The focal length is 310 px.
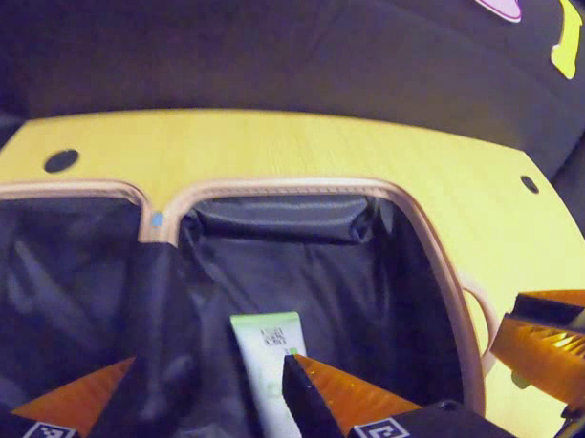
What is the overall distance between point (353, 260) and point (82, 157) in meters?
0.384

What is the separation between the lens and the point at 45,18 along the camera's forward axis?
188 millimetres

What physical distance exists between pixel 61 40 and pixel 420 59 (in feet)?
1.593

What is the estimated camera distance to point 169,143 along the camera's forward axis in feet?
1.298

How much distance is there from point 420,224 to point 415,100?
30.0cm

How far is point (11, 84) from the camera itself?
251 mm

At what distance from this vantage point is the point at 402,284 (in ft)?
0.917

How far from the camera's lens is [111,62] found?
29.2 centimetres

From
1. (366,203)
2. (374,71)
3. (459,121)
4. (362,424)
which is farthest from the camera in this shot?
(459,121)

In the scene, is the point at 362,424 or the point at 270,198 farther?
the point at 270,198

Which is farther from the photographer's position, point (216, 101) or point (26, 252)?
point (216, 101)

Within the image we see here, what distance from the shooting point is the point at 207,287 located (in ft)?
0.852

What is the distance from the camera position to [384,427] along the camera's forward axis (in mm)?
69

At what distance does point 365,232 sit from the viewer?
317mm

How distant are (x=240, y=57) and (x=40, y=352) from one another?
1.393 feet

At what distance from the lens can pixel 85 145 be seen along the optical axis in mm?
362

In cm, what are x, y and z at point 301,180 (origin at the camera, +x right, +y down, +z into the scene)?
(1.0, -4.1, 29.3)

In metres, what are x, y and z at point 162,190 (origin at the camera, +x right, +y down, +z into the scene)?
(-0.155, -0.040, 0.342)

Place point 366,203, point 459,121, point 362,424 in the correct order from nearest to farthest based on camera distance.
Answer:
point 362,424 → point 366,203 → point 459,121

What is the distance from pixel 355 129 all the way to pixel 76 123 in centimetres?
47.4

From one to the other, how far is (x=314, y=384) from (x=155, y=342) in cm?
11.1

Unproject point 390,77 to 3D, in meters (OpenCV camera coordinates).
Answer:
(0.163, -0.237, 0.405)

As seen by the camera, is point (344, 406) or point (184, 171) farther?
point (184, 171)
